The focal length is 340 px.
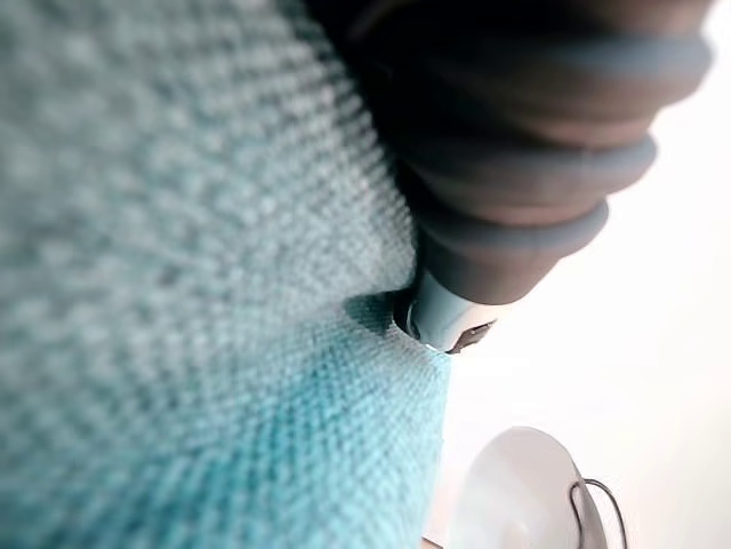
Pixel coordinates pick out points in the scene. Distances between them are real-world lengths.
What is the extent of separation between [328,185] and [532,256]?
0.044 metres

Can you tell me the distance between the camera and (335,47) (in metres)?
0.060

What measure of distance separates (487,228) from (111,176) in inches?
2.53

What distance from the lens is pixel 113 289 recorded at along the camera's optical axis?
0.052 metres

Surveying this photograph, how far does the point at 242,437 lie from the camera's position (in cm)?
6.6

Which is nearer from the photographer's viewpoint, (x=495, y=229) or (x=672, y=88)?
(x=672, y=88)

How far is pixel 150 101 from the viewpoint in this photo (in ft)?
0.159

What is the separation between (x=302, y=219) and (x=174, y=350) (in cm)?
3.2

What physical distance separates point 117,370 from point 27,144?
33 millimetres

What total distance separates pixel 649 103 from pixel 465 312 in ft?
0.159

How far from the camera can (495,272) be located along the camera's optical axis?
0.076 meters

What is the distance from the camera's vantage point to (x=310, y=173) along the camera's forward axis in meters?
0.063

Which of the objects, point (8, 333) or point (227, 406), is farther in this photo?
point (227, 406)

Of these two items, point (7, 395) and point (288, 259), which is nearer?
point (7, 395)

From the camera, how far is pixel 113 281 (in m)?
0.052

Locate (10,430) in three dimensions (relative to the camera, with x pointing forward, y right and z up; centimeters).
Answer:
(4.6, -4.9, -2.0)

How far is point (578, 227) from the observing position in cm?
6.8

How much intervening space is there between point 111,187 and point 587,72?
0.068 meters

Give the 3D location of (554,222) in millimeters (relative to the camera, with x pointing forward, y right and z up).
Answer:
(66, 34, 11)

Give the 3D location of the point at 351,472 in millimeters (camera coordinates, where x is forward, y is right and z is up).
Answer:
(74, -5, -41)

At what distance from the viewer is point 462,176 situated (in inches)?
2.52
